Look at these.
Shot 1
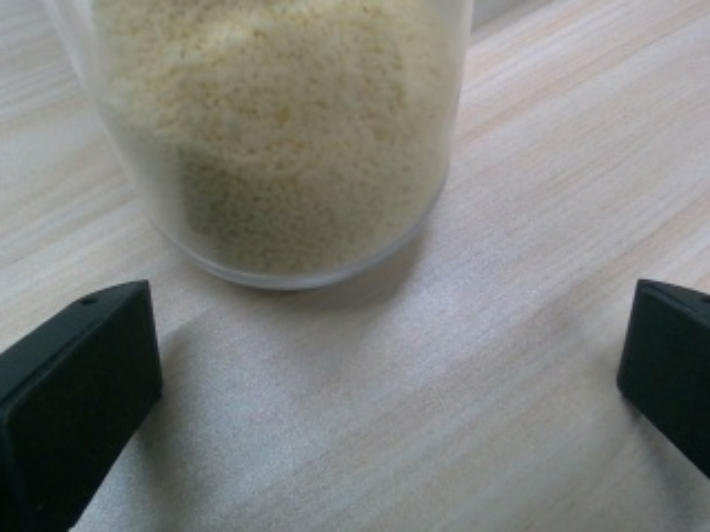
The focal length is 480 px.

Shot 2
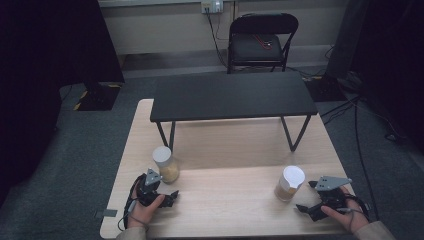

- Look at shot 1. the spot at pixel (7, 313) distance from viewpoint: 9.2 centimetres
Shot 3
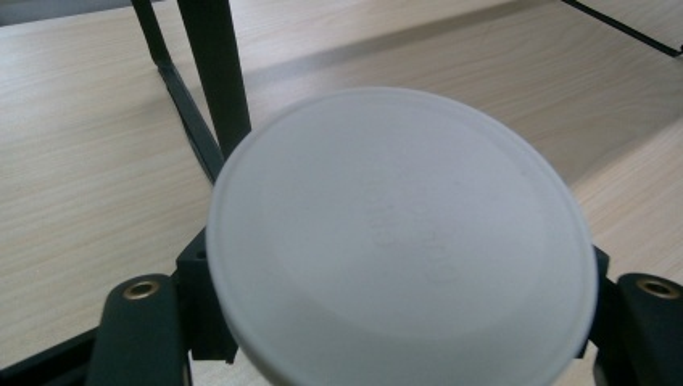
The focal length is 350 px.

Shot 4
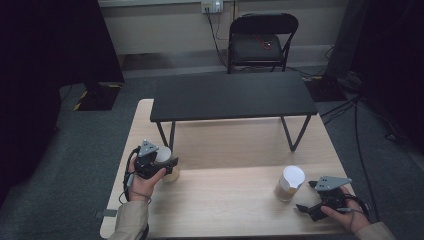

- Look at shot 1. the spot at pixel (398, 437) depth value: 8.8 centimetres
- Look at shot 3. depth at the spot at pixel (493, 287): 6.5 centimetres
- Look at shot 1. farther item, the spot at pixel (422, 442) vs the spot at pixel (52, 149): the spot at pixel (52, 149)
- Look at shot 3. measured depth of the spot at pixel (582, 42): 35.8 centimetres
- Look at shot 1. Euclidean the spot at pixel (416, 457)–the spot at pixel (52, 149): 10.4 centimetres
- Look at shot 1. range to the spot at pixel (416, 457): 8.6 centimetres
